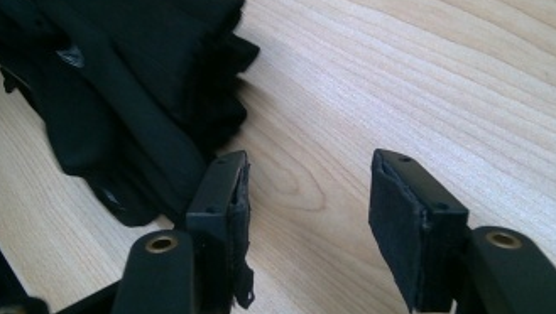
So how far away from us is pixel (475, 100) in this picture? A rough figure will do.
6 inches
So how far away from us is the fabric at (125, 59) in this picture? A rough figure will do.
6 inches
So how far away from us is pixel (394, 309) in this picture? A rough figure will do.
5 inches
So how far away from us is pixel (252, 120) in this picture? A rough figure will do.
7 inches
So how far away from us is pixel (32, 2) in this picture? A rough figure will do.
6 inches
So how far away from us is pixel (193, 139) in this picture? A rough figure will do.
6 inches
